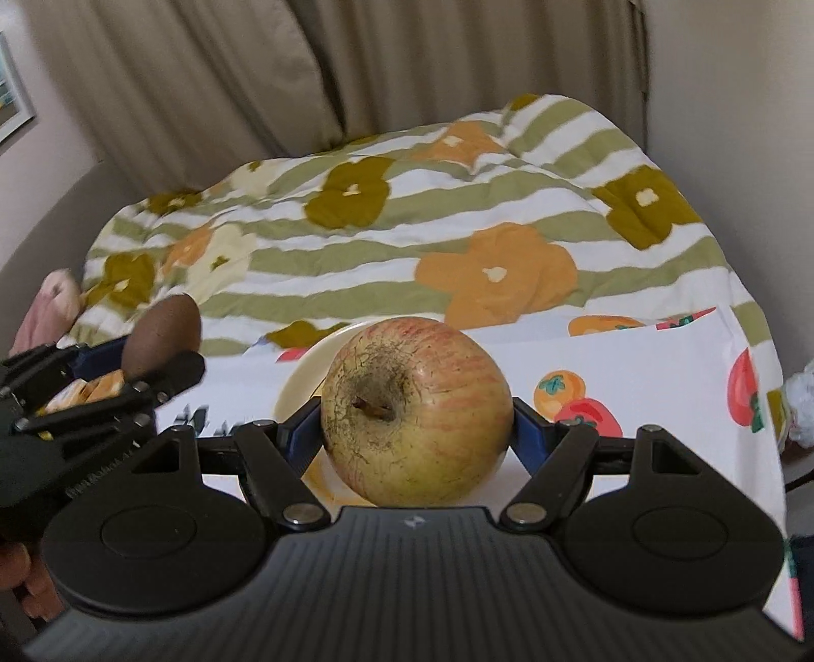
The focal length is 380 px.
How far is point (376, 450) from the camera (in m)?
0.104
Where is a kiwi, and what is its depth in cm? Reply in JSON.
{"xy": [163, 334], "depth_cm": 16.5}
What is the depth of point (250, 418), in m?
0.368
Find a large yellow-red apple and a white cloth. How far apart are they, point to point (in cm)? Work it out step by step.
Large yellow-red apple: pixel (416, 407), depth: about 10.2 cm
White cloth: pixel (635, 367), depth: about 29.7 cm
Difference in the image plane: about 20.1 cm
Depth difference = 29.7 - 10.2 = 19.5 cm
Total distance = sqrt(difference in the image plane^2 + depth difference^2) = sqrt(20.1^2 + 19.5^2) = 28.0 cm
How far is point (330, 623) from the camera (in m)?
0.034
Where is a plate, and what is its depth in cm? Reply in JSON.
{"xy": [300, 377], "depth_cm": 35.1}
